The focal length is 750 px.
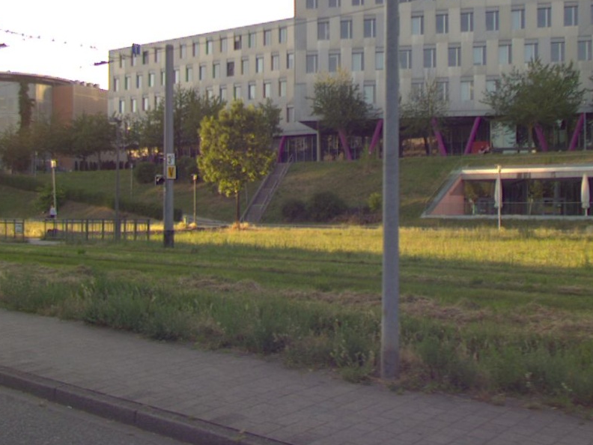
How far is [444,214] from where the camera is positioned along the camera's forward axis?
211 ft

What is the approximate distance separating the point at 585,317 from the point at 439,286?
127 inches

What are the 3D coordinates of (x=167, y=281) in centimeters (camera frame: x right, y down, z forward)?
(-205, 90, 1180)

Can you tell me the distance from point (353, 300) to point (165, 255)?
1093 centimetres

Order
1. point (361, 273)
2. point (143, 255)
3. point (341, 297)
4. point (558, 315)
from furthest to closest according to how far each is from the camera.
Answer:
point (143, 255)
point (361, 273)
point (341, 297)
point (558, 315)

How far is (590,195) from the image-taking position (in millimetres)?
57966

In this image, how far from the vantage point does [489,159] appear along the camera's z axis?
68.8 metres

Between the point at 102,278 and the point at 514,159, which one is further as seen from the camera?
the point at 514,159

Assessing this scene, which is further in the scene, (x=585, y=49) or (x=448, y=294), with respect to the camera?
(x=585, y=49)

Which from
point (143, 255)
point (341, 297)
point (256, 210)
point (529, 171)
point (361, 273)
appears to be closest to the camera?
point (341, 297)

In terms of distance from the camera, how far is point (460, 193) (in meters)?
67.2

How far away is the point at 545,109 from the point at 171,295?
210 feet

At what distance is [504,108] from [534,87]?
352 cm

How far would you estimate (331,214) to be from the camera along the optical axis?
63808 millimetres

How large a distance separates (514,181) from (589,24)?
25601mm

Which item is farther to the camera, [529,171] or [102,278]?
[529,171]

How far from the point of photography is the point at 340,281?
11749mm

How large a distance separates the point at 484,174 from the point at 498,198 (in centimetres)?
505

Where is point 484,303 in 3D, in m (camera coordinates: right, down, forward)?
(2.33, 0.96, 9.41)

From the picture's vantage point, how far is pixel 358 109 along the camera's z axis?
79.4 meters

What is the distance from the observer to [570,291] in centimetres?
1092

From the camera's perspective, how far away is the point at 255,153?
171 ft

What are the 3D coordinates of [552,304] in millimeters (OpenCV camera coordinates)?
(3017, 932, 8980)
